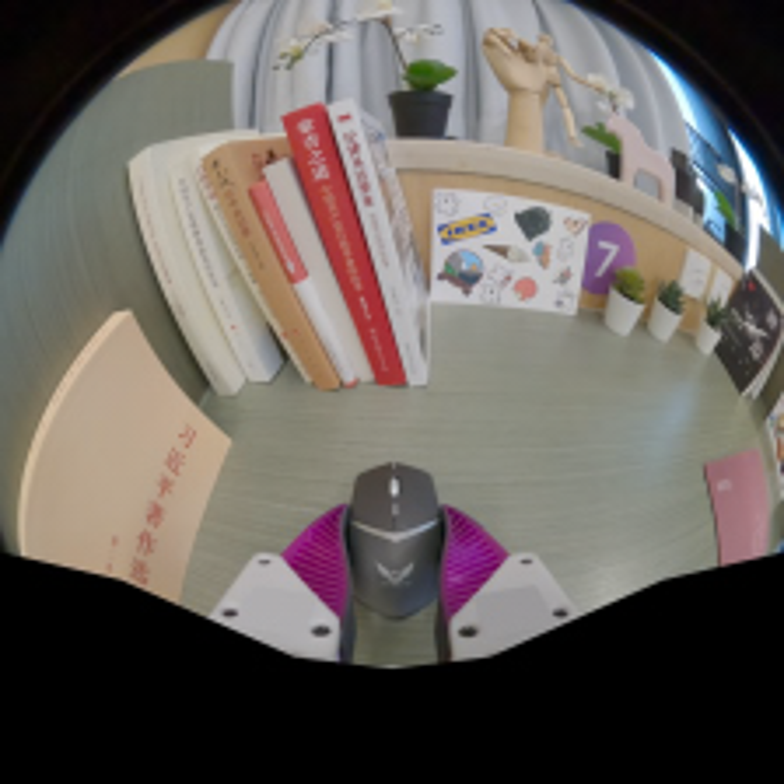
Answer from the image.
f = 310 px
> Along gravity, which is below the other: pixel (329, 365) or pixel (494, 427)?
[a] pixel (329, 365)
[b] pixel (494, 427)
[b]
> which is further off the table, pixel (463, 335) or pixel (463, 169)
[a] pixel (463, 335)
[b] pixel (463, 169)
[b]
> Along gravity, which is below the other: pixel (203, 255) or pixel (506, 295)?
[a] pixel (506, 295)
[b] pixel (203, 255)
[a]
